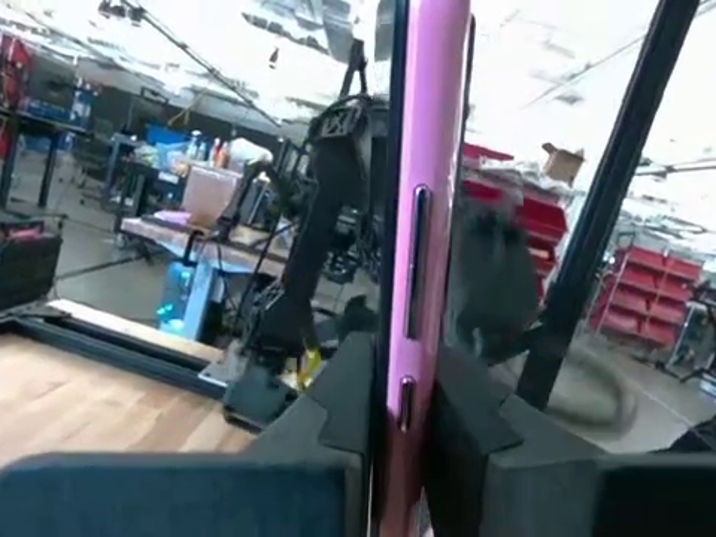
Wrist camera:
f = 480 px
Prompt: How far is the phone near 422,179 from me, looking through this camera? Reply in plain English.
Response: The phone near 422,179 lies at roughly 7.4 centimetres from the camera.

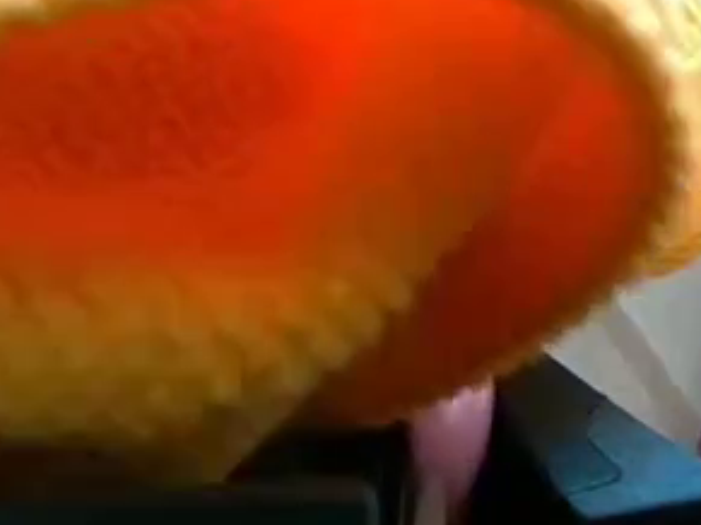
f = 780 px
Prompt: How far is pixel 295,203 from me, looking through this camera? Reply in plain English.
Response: Pixel 295,203 lies at roughly 7.3 centimetres from the camera.

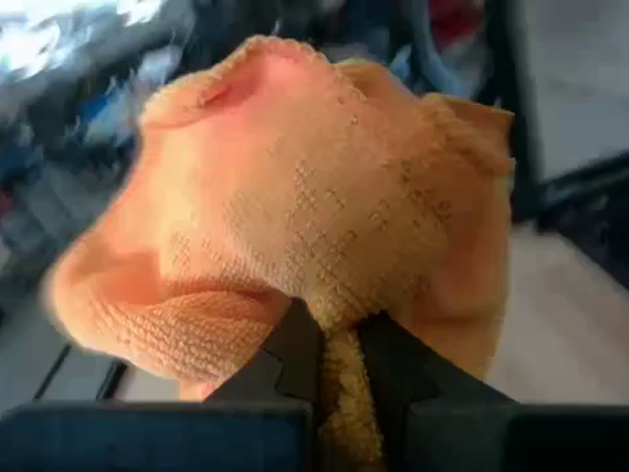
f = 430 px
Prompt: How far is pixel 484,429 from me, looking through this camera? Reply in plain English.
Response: Pixel 484,429 lies at roughly 4.0 centimetres from the camera.

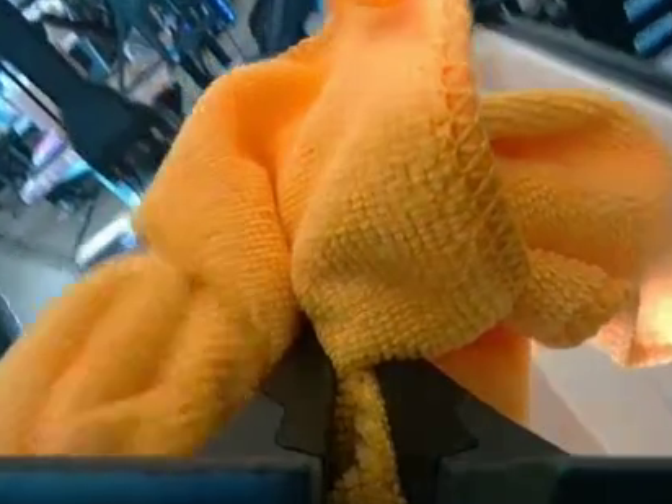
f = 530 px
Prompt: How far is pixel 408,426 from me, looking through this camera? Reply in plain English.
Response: Pixel 408,426 lies at roughly 6.7 centimetres from the camera.

